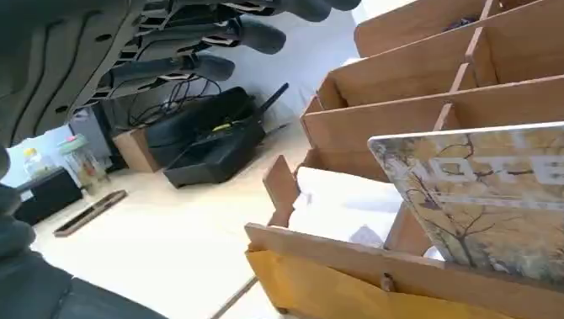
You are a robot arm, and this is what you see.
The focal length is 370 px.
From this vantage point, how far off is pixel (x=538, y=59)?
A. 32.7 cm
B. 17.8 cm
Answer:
B
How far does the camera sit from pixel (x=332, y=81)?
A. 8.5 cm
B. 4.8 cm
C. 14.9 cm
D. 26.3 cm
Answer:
D
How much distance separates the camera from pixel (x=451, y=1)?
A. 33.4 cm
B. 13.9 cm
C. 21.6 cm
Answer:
C
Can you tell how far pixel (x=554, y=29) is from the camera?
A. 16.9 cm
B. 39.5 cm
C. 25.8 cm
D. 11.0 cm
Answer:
A
